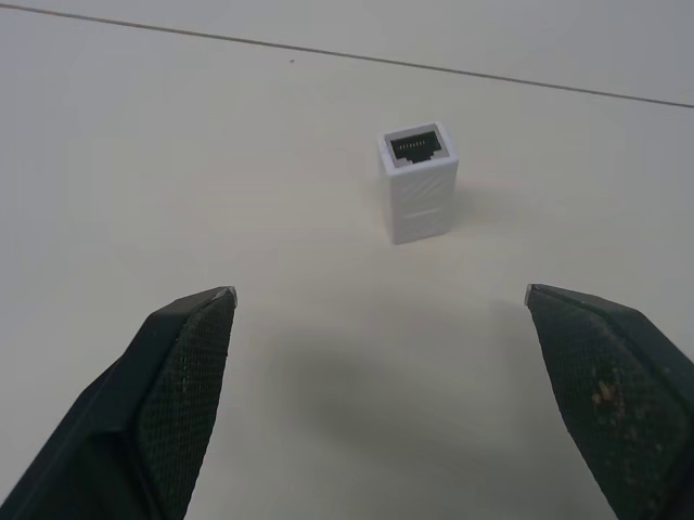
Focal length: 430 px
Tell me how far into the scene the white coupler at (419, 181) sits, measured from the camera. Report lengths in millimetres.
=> 125 mm
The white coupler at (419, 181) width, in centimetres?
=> 2.1 cm
